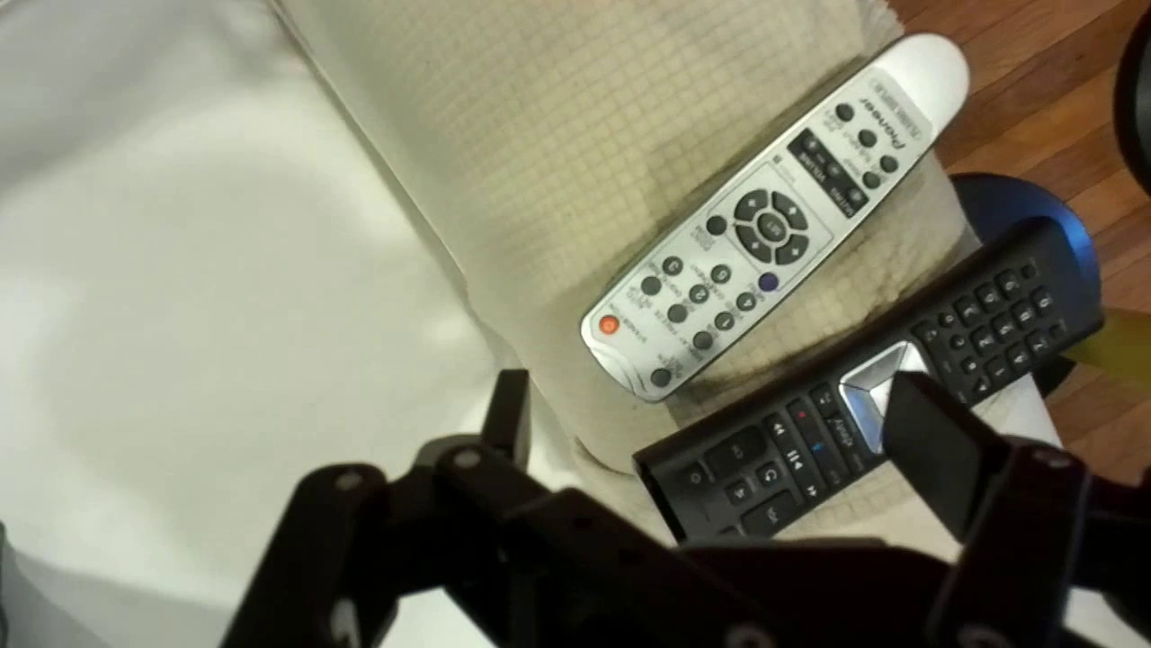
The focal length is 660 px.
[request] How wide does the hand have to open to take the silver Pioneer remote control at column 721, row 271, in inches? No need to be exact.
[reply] 2
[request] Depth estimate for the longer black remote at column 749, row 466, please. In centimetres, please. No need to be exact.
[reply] 25
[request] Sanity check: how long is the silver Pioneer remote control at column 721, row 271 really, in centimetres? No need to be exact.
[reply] 17
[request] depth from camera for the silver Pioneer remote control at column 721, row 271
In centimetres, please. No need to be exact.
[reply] 25
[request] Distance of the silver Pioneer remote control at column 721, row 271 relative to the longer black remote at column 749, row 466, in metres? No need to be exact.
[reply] 0.07
